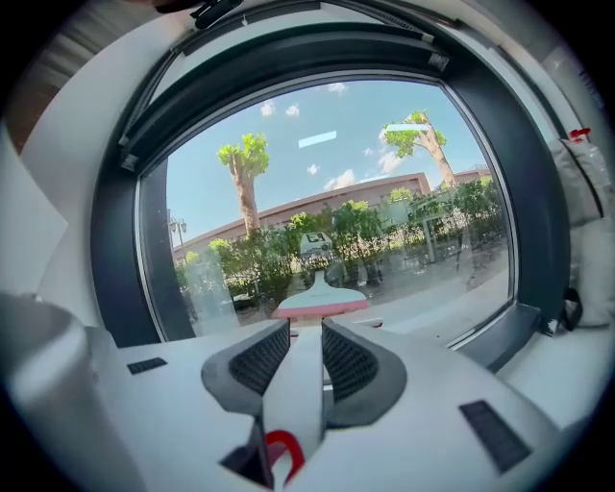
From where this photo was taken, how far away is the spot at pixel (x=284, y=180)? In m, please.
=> 0.256 metres
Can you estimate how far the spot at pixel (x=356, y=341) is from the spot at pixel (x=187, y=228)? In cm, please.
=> 39.4 centimetres
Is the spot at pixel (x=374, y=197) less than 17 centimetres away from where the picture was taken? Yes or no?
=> no
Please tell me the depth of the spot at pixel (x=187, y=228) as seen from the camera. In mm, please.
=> 289 millimetres
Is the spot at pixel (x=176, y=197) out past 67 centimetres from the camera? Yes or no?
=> no
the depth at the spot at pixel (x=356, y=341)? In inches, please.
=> 2.6 inches
